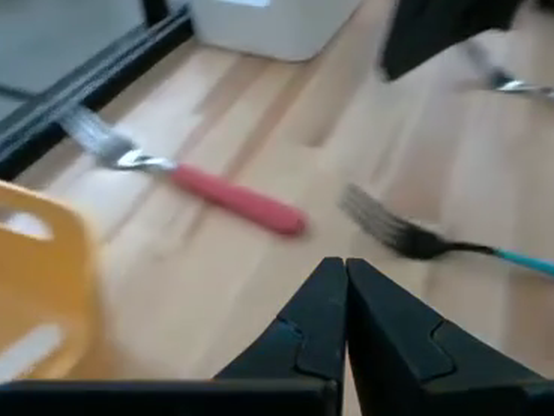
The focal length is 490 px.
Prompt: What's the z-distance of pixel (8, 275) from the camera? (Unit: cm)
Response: 25.2 cm

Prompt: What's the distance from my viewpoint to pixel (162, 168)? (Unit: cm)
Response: 33.1 cm

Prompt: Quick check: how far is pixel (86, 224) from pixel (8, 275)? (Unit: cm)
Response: 9.2 cm

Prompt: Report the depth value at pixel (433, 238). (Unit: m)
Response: 0.276 m

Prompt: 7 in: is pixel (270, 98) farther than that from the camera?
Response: yes

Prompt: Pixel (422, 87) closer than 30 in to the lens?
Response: yes

